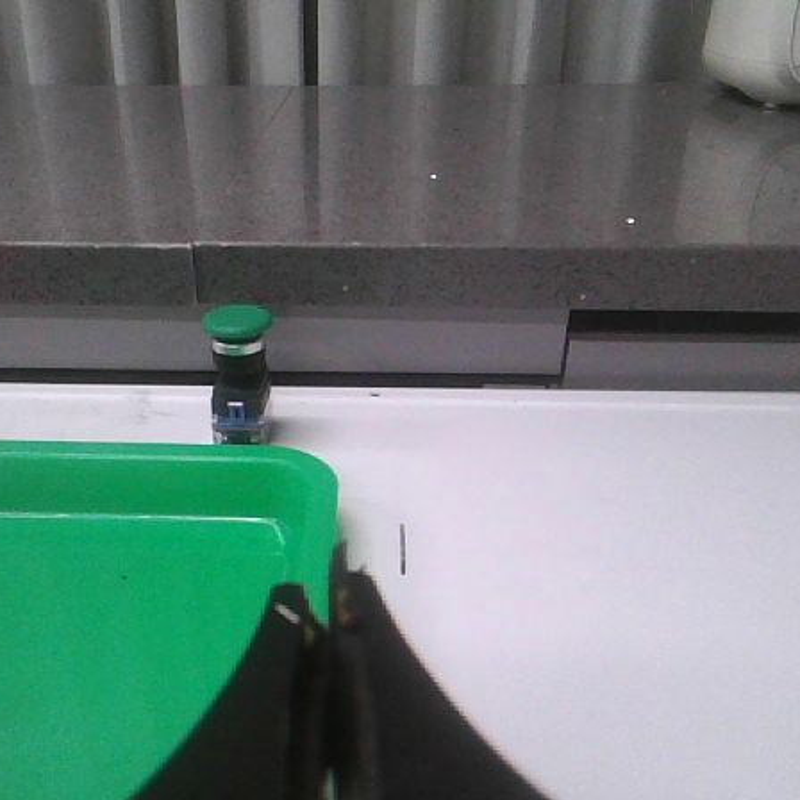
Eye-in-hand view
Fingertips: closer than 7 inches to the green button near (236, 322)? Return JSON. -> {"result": false}
